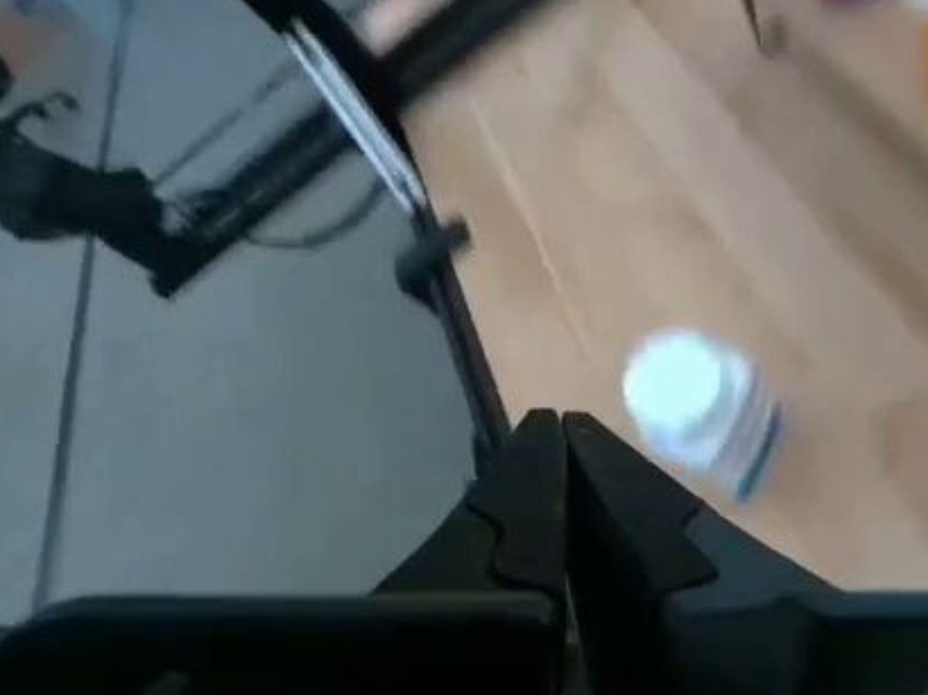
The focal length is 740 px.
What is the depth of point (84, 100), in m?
4.028
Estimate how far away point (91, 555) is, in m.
2.044
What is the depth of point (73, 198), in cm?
60.0
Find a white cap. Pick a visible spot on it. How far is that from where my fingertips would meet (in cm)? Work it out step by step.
Where the fingertips would meet: at (569, 442), depth ≈ 10.9 cm
White cap: at (686, 379), depth ≈ 27.8 cm
Ahead = object depth - fingertip depth = 27.8 - 10.9 = 16.9 cm
Right of the fingertips ≈ 6.1 cm
Down from the fingertips ≈ 0.5 cm
Straight-line distance = sqrt(ahead^2 + right^2 + down^2) = sqrt(16.9^2 + 6.1^2 + 0.5^2) = 18.0 cm
